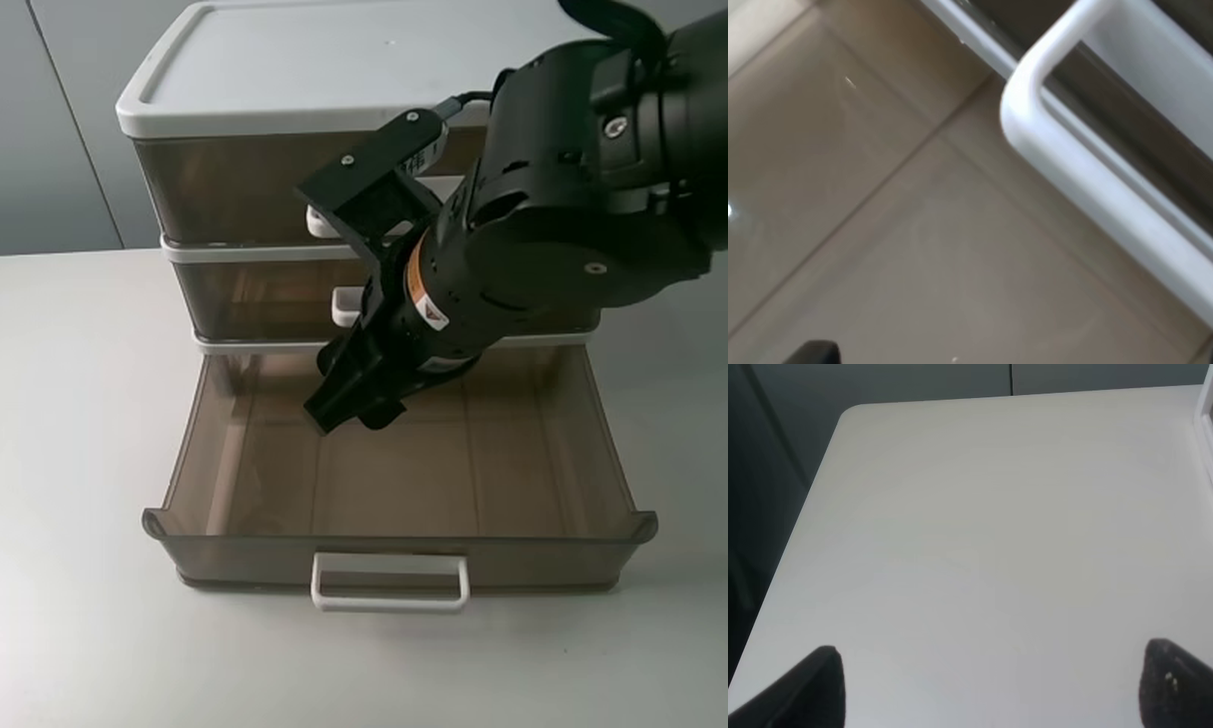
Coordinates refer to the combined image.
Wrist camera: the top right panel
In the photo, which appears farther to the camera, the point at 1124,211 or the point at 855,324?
the point at 855,324

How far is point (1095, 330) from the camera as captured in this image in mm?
268

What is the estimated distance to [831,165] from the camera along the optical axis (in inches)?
10.17

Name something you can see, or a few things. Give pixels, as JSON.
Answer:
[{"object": "handle", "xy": [1136, 196]}]

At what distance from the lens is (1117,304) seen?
10.66 inches

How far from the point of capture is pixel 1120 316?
0.270m

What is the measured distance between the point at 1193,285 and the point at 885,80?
0.164 m

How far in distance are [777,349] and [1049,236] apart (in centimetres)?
10.9

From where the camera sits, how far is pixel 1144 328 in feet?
0.890

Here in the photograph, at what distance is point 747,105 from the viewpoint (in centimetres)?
25.6

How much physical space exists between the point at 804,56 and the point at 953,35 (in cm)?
5.7

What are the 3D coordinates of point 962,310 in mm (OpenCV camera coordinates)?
(-3, 49, 259)

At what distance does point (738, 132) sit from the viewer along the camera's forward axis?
0.834ft

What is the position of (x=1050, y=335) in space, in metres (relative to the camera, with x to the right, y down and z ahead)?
(0.031, 0.060, 0.264)

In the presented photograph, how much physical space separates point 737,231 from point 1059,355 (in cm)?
12.8

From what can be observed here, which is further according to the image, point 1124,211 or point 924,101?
point 924,101

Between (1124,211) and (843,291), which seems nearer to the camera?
(1124,211)

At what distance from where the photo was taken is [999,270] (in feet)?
0.866
